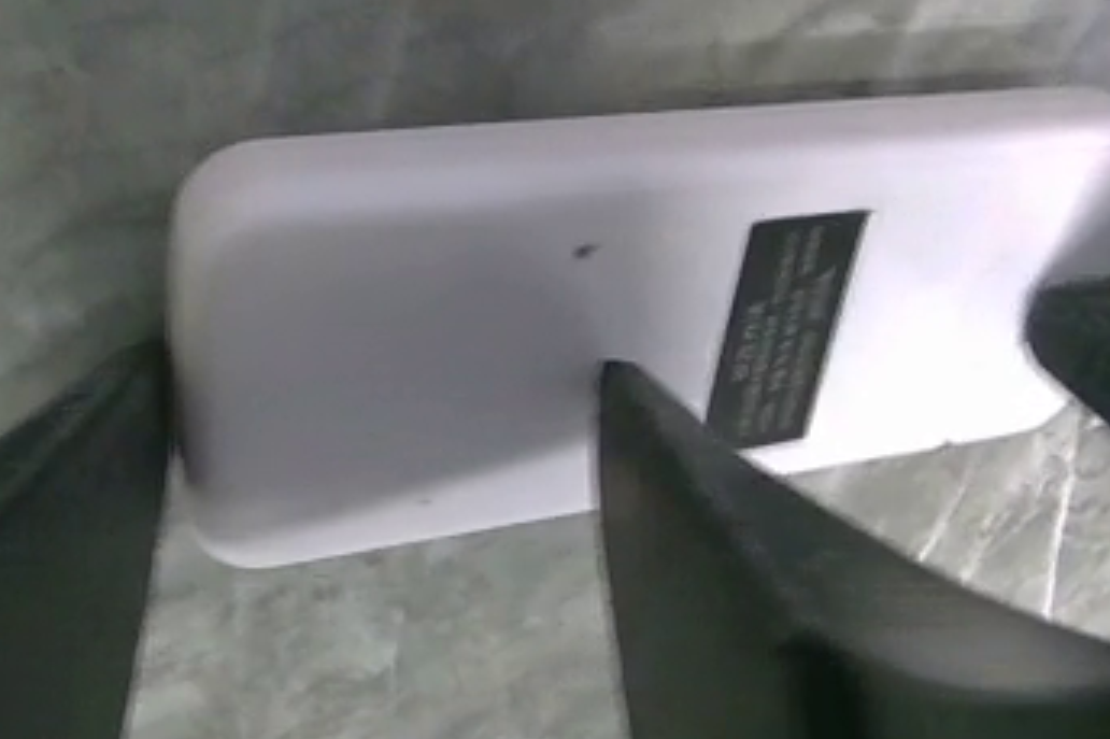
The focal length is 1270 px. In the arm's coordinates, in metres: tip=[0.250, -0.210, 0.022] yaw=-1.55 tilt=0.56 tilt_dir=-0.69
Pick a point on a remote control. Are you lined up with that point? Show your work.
Remote control: at (472, 292)
Going straight down, the gripper lands at: (387, 384)
Error right in the image ≈ 0.007 m
Error up in the image ≈ 0.015 m
Image right, in the arm's axes = (cos(yaw), sin(yaw)) = (cos(-1.55), sin(-1.55)) = (0.021, -1.000)
Image up, in the arm's axes = (-sin(yaw), cos(yaw)) = (1.000, 0.021)
Move = error right * image right + error up * image up = 0.007 * (0.021, -1.000) + 0.015 * (1.000, 0.021) = (0.015, -0.007) m
Goal = tip + move = (0.250, -0.210) + (0.015, -0.007) = (0.265, -0.217) m
Distance to move = sqrt(0.015^2 + (-0.007)^2) = 0.017 m
Lined up (within 0.02 m)? 0.017 < 0.02, so yes
